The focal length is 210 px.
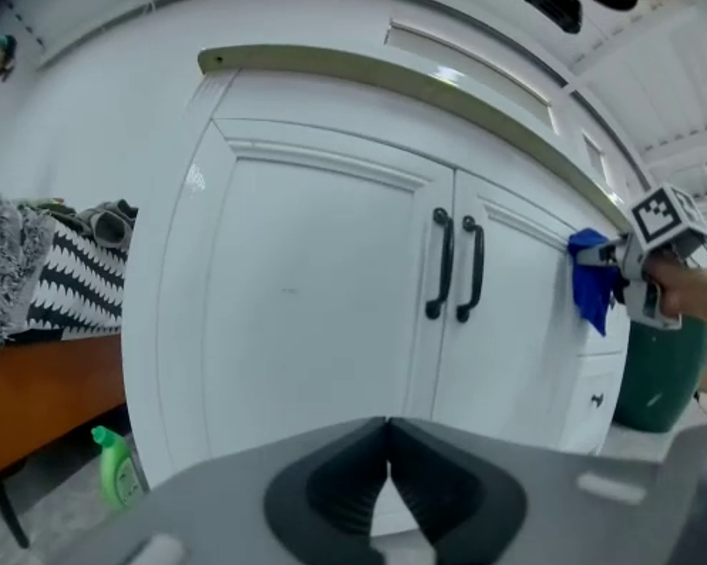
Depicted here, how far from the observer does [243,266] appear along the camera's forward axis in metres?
0.193

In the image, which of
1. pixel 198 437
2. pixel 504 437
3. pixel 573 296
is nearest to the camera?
pixel 198 437

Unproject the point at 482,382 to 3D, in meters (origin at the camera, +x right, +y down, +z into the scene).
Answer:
(0.156, 0.119, 0.213)

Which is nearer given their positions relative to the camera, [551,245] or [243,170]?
[243,170]

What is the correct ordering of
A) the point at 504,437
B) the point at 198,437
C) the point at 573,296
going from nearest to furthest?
the point at 198,437 → the point at 504,437 → the point at 573,296

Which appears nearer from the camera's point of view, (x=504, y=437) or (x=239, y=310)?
(x=239, y=310)

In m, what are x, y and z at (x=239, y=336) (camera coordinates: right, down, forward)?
(-0.106, 0.047, 0.186)

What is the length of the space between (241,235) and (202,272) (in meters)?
0.049

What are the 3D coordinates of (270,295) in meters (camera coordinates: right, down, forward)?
(-0.076, 0.011, 0.194)

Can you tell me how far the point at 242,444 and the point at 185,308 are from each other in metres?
0.145

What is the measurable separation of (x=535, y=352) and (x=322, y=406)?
29.5 cm

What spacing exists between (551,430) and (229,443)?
485 mm

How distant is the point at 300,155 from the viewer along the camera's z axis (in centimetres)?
20.8

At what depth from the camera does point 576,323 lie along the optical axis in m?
0.248

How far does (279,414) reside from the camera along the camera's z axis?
7.16 inches

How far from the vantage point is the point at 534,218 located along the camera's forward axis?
9.79 inches

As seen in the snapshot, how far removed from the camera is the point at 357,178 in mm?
218

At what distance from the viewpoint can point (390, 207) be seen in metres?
0.220

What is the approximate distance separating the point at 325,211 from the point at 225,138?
13.8cm

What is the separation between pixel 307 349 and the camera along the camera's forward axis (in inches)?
7.61

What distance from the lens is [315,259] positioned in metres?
0.203

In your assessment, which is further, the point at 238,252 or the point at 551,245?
the point at 551,245

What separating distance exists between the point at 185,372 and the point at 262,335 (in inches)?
3.44
